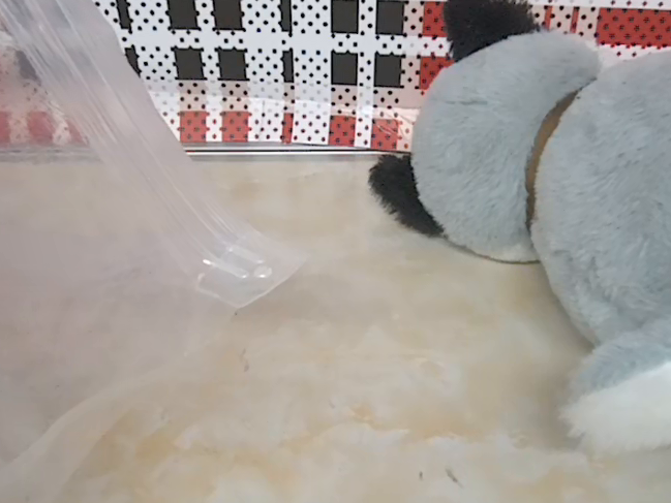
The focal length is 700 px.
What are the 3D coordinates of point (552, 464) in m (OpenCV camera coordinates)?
(0.083, 0.076, 0.261)

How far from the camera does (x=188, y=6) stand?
0.469 meters

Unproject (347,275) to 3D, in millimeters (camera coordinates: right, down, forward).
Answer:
(7, 12, 358)

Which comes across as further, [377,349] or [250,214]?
[250,214]

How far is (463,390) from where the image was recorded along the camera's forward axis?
0.293 metres

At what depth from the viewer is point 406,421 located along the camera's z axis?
0.915 ft

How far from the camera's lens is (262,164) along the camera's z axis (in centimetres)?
46.1

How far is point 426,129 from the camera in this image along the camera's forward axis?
0.348m

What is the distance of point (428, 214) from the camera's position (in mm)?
372

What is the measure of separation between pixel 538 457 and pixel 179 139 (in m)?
0.345

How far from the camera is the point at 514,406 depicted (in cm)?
28.5

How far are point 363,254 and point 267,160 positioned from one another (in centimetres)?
12.5

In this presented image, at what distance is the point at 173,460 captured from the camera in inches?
10.40

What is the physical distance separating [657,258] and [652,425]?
0.052 m

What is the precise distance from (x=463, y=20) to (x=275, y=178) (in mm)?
146

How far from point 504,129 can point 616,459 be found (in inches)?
5.59

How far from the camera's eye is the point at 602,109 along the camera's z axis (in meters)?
0.275

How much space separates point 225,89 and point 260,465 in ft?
0.991

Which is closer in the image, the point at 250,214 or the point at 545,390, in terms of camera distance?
the point at 545,390

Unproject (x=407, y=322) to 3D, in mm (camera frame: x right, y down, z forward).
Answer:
(35, 32, 327)
